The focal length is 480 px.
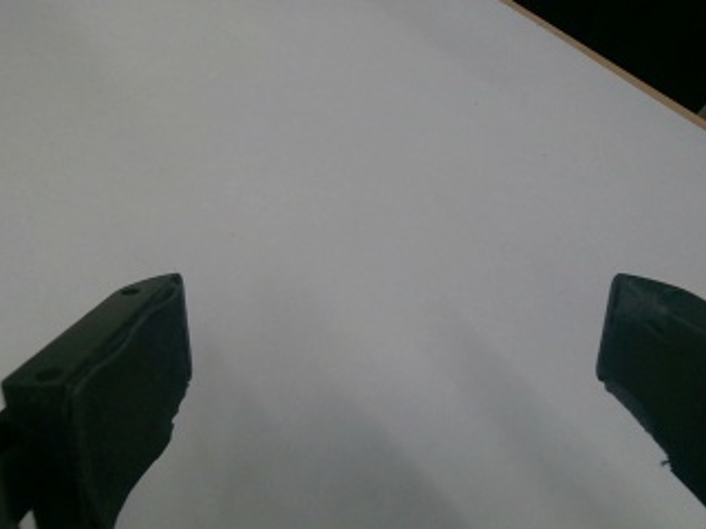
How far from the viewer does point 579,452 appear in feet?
0.457

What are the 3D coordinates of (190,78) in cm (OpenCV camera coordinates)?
(-7.2, -8.3, 21.1)

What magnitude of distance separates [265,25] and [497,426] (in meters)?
0.237

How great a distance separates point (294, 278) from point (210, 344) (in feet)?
0.115

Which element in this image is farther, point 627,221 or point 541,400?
point 627,221

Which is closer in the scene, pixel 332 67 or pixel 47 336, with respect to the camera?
pixel 47 336

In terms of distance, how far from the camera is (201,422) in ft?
0.380

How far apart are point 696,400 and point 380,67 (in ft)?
0.788

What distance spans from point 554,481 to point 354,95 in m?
0.189

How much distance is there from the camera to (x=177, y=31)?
0.769 ft

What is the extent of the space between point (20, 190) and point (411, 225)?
0.131 meters

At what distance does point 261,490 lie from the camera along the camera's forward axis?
0.360 feet

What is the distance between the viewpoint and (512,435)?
137 millimetres

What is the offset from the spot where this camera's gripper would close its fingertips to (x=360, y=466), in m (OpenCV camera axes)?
(-0.007, 0.042, 0.007)

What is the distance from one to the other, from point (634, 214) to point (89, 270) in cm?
23.9

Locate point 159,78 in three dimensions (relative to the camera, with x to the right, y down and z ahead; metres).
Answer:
(-0.083, -0.080, 0.205)

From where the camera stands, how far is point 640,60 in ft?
4.559

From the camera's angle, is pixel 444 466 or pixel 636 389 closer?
pixel 636 389

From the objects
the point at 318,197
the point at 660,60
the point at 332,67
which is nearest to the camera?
the point at 318,197

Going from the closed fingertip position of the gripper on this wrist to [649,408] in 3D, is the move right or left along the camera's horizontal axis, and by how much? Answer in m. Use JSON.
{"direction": "right", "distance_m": 0.041}

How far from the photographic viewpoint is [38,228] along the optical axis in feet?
0.457

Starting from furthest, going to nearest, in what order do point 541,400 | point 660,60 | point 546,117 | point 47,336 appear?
1. point 660,60
2. point 546,117
3. point 541,400
4. point 47,336

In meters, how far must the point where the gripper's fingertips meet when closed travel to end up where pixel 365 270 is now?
0.052

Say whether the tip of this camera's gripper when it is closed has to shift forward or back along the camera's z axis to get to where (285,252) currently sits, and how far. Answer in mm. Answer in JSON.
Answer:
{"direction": "forward", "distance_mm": 47}

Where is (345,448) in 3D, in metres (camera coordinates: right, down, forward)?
(-0.002, 0.047, 0.121)

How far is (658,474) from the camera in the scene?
0.141 meters

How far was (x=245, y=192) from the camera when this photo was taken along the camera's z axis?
0.567 feet
